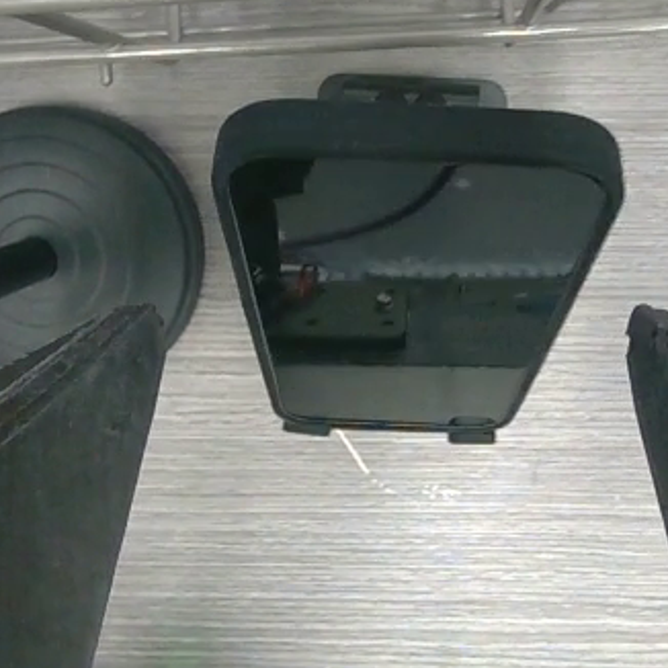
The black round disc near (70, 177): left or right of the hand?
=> Left, as far as I can tell.
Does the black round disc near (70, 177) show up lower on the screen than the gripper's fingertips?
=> No.
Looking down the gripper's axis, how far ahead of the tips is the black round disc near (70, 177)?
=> Close to 11.9 cm.
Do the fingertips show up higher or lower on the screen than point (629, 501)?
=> The fingertips are higher in the frame.
